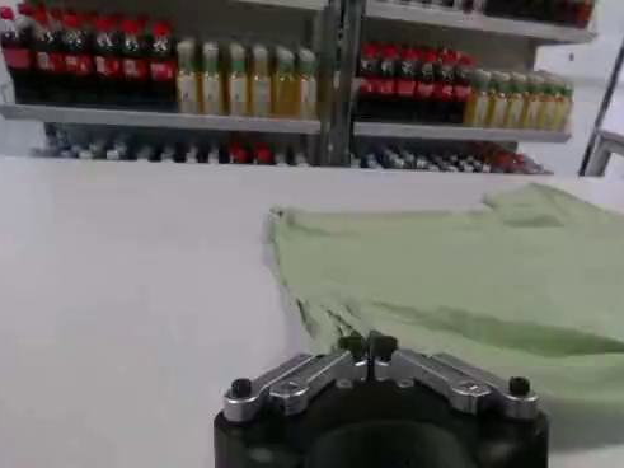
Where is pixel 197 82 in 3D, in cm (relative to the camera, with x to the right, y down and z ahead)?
(-33.9, -45.4, 128.3)

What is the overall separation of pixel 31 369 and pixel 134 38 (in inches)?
46.29

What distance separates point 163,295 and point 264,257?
105mm

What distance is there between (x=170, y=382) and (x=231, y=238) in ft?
0.652

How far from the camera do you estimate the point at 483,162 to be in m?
1.641

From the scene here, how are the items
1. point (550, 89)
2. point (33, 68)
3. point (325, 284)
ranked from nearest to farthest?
point (325, 284) < point (33, 68) < point (550, 89)

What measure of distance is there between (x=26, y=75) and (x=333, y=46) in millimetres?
856

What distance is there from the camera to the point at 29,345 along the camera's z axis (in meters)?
0.301

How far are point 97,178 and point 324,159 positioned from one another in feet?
2.913

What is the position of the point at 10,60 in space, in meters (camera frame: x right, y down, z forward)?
(-0.802, -0.463, 1.181)

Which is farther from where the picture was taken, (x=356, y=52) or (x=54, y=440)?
(x=356, y=52)

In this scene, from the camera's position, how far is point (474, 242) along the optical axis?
17.70 inches

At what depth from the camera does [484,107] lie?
4.824 feet

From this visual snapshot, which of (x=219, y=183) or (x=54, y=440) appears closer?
(x=54, y=440)

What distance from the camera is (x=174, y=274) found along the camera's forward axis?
1.276ft

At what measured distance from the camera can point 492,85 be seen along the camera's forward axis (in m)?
1.452

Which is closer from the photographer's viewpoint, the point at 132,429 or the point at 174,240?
the point at 132,429

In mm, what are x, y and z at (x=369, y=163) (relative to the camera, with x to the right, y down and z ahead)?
(214, -260, 1544)

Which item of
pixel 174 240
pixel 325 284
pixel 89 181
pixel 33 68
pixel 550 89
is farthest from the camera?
pixel 550 89

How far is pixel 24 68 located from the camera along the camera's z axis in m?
1.193

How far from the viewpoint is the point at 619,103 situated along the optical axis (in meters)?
2.303

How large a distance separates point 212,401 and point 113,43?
4.066 ft

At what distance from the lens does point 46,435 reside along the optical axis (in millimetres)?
242
